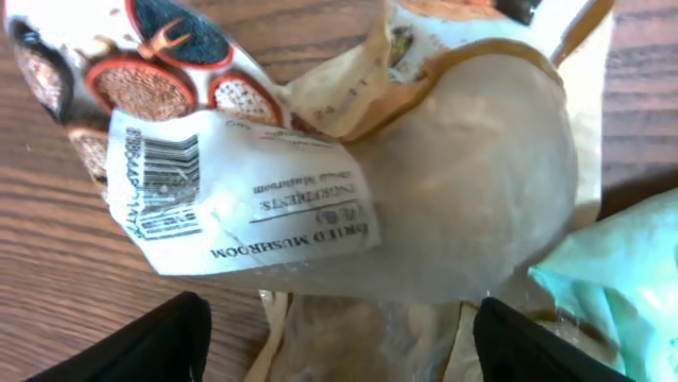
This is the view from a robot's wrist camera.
Prompt: For this image, determine the depth of the spot at x=283, y=105.
Response: approximately 0.116 m

Prompt: How far is the spot at x=542, y=296 away from the spot at x=101, y=290?
Response: approximately 0.171 m

Prompt: Give me the direct distance from the spot at x=65, y=208 to the spot at x=322, y=361.
Response: approximately 0.127 m

Prompt: how much further is the spot at x=65, y=208 than the spot at x=260, y=49 from the cam
Response: approximately 0.027 m

Prompt: I need to know: is the spot at x=542, y=296 nearer the camera than the spot at x=101, y=290 is? Answer yes or no.
Response: yes

Prompt: How far from the camera would you say the spot at x=322, y=361 is?
Response: approximately 0.118 m

Prompt: Range to the spot at x=427, y=47?
Response: approximately 0.103 m

